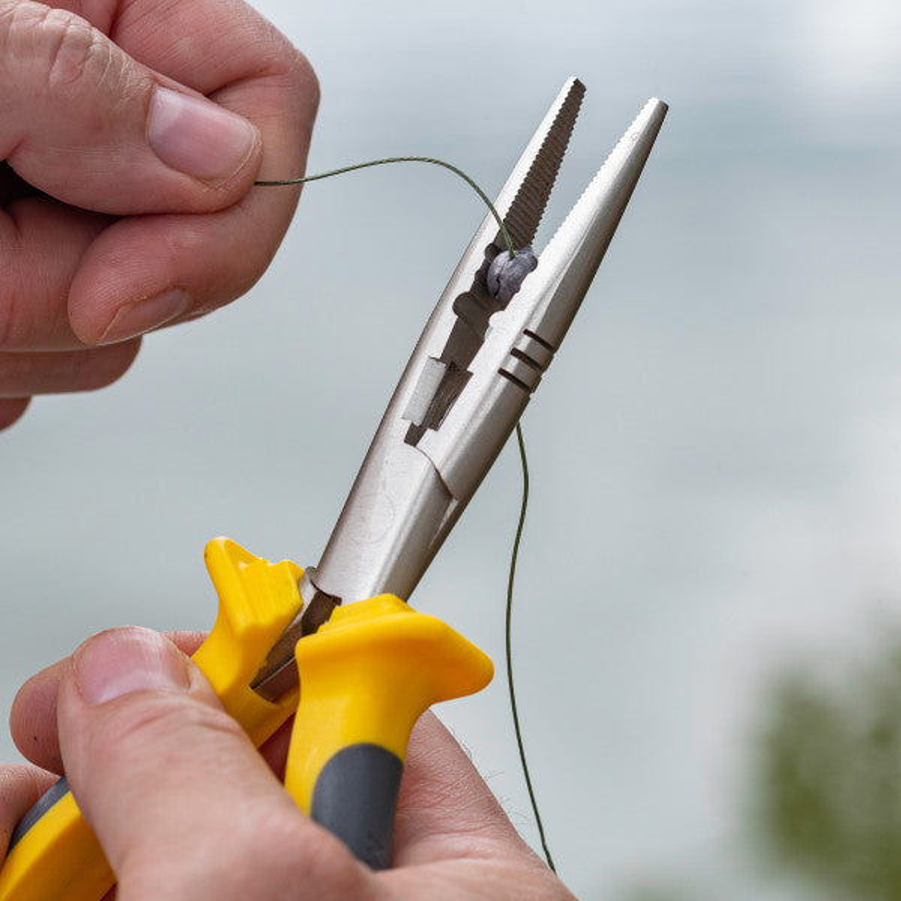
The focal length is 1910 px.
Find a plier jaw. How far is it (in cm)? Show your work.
Pixel: (479, 362)
Edges: (344, 601), (650, 101)
Size in the image = √((650 - 344)² + (601 - 101)²) = 586 px
Real size ≈ 8.6 cm
Distance from the camera = focal length × real size / size in the image = 1910 × 8.6 / 586 = 28.0 cm
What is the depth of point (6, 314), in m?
0.32
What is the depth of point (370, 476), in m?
0.28
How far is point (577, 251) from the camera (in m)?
0.28
